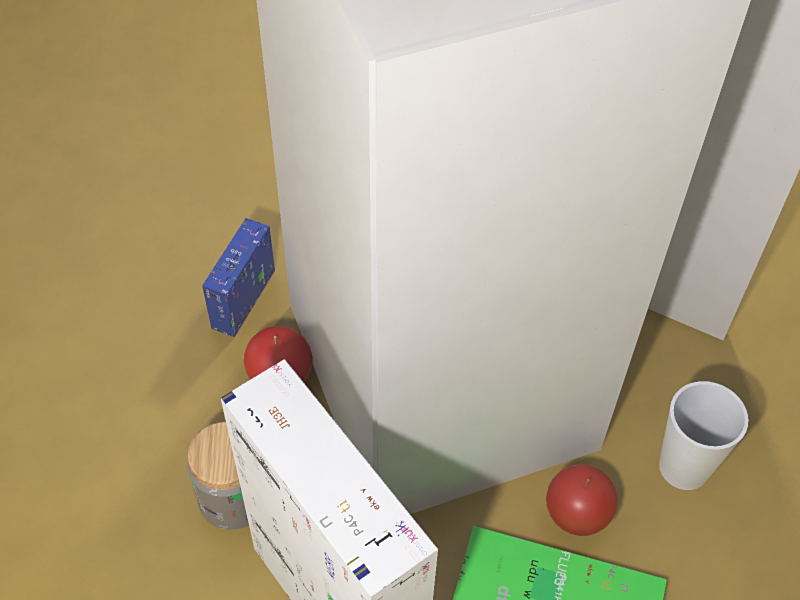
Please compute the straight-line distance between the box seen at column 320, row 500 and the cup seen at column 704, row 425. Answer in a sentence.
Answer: The 3D distance between the box seen at column 320, row 500 and the cup seen at column 704, row 425 comes to 44.3cm.
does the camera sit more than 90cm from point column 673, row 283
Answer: Yes.
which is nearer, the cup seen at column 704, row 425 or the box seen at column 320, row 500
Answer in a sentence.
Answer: Measured from the camera, the closer of the cup seen at column 704, row 425 and the box seen at column 320, row 500 is the box.
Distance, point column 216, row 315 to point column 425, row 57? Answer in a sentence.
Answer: The real-world distance between point column 216, row 315 and point column 425, row 57 is approximately 59.6cm.
